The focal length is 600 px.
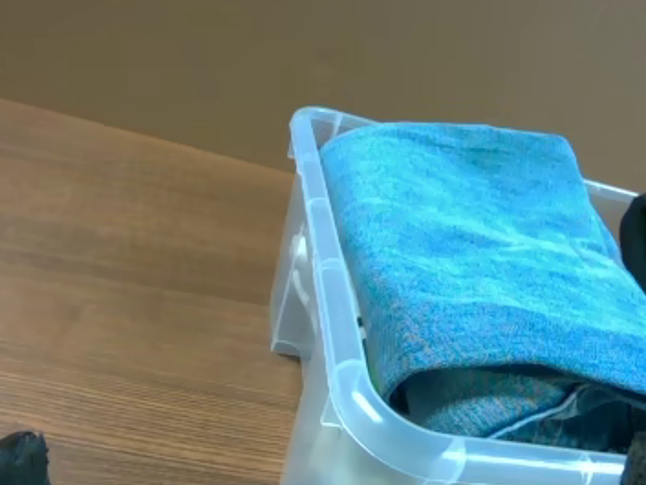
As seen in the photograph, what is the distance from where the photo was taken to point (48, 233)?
0.415 m

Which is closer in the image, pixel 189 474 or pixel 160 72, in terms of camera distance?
pixel 189 474

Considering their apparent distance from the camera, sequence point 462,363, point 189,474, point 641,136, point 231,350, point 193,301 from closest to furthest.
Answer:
1. point 462,363
2. point 189,474
3. point 231,350
4. point 193,301
5. point 641,136

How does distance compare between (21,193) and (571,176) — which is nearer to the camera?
(571,176)

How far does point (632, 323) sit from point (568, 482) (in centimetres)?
12.0

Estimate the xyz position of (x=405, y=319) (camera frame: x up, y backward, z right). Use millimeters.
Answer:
(-29, -225, 31)

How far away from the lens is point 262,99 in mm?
581

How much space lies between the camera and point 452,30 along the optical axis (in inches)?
21.73

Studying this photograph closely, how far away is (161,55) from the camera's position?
1.828ft

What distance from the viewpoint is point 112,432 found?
29.2cm

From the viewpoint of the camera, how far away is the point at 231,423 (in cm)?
31.9

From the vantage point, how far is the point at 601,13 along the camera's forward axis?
1.794 ft

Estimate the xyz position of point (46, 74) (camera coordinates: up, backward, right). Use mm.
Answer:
(157, -563, -258)

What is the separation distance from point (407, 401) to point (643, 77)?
20.05 inches

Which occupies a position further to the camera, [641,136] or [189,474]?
[641,136]

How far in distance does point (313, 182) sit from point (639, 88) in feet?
1.498

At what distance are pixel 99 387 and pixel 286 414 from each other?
102 mm

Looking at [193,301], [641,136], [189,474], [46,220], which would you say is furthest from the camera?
[641,136]

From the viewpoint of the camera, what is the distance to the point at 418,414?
0.710 ft

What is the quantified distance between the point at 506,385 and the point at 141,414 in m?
0.190

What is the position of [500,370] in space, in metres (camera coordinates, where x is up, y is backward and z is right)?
(-0.046, -0.211, 0.064)

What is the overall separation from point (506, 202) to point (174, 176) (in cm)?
30.8

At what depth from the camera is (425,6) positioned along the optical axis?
1.776 feet
